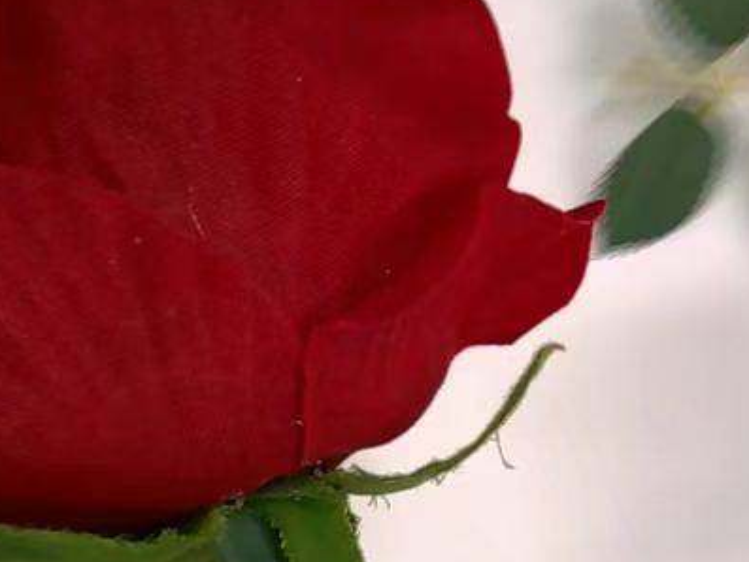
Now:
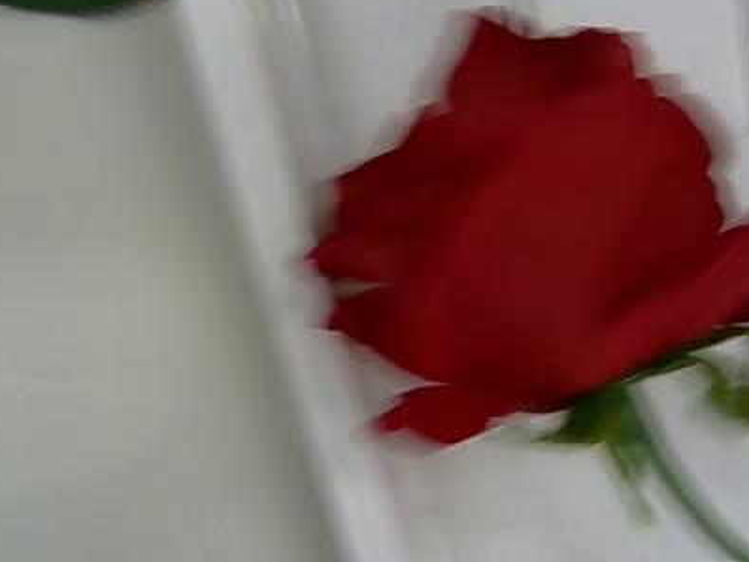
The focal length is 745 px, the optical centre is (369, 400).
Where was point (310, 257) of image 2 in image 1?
out of view
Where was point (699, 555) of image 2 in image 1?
out of view
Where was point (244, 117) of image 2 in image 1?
out of view
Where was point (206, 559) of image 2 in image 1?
out of view
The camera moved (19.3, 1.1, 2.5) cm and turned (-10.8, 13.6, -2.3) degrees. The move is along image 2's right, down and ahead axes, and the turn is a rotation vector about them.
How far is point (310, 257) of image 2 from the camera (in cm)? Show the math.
In image 1: out of view, so can't triangulate
Estimated depth ≈ 15.4 cm
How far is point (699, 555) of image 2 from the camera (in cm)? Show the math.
In image 1: out of view, so can't triangulate
Estimated depth ≈ 21.6 cm
